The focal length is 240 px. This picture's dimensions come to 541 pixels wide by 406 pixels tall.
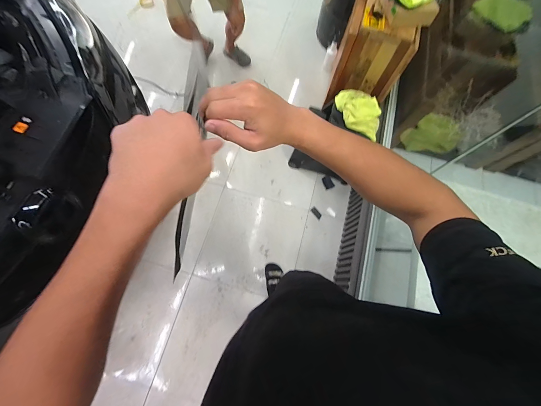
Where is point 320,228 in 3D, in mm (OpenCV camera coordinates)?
(327, 167, 1571)

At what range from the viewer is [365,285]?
4.137ft

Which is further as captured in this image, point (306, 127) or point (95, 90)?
point (95, 90)

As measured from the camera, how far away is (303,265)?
1.498 m

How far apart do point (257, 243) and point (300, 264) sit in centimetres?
29.4

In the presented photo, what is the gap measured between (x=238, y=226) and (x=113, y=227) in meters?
1.369

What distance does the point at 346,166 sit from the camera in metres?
0.353

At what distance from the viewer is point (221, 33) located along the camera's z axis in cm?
174.2

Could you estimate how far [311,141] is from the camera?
34.0 cm

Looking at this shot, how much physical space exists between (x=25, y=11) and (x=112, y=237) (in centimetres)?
124.6

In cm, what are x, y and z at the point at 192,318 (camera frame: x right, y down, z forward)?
(-45.4, 66.9, 139.0)

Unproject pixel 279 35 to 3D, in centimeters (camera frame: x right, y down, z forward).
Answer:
(7.8, -140.4, 201.9)

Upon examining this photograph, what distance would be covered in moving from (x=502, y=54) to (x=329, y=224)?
119.0cm

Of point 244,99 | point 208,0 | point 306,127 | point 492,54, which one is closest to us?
point 244,99

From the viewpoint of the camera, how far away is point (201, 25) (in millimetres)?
1656

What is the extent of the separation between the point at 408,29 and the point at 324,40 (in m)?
1.054

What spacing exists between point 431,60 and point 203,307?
201.6 cm

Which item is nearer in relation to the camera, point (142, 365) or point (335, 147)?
point (335, 147)

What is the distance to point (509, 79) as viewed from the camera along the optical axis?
126.6 centimetres

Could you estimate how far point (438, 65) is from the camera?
56.35 inches

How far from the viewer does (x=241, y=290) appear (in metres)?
1.439

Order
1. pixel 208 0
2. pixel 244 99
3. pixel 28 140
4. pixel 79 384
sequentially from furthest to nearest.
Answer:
1. pixel 208 0
2. pixel 28 140
3. pixel 244 99
4. pixel 79 384

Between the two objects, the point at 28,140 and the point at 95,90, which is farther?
the point at 95,90
